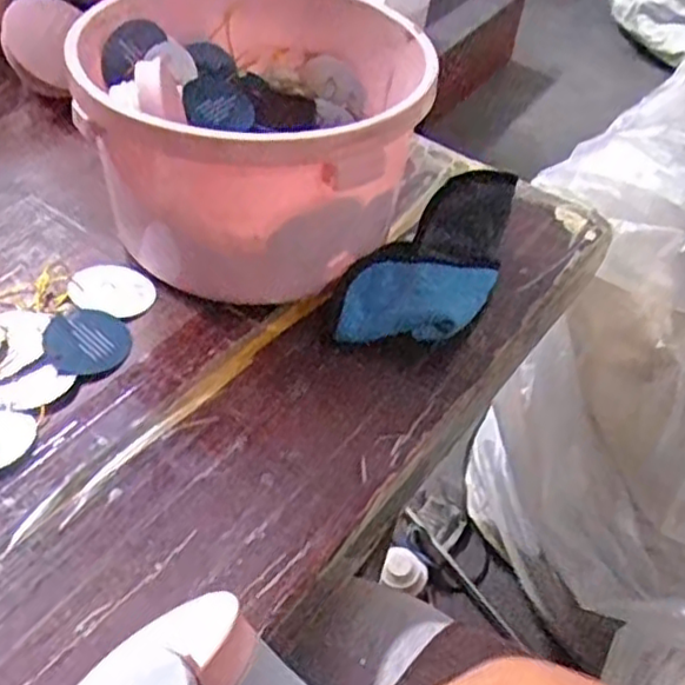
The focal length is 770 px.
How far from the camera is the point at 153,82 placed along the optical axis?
45.0cm

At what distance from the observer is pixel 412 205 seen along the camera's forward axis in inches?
24.31

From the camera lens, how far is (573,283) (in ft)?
1.830

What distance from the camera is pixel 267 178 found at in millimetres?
417

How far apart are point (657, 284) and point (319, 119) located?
31.8 cm

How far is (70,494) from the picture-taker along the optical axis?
1.296 feet

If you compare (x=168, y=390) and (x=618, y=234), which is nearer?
(x=168, y=390)

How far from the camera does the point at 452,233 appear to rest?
52.8 centimetres

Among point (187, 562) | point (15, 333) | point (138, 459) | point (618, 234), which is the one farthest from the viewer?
point (618, 234)

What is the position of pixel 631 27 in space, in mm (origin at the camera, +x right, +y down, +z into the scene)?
(897, -976, 2448)

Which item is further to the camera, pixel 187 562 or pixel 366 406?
pixel 366 406

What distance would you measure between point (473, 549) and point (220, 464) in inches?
33.16

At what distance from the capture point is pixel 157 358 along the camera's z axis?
46.7 cm

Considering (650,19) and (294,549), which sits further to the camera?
(650,19)

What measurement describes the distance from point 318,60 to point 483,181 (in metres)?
0.160

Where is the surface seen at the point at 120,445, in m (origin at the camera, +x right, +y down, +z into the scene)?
(-0.124, 0.057, 0.422)

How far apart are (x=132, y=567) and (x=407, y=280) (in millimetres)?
246

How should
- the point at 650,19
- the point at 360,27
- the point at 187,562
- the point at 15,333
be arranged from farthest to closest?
1. the point at 650,19
2. the point at 360,27
3. the point at 15,333
4. the point at 187,562

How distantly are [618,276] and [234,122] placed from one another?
356mm

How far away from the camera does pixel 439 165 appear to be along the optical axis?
655 mm

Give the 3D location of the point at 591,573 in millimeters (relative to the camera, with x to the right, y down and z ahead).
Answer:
(204, 189, 620)

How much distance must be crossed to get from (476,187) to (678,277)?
234 millimetres

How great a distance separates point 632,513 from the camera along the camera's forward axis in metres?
0.696
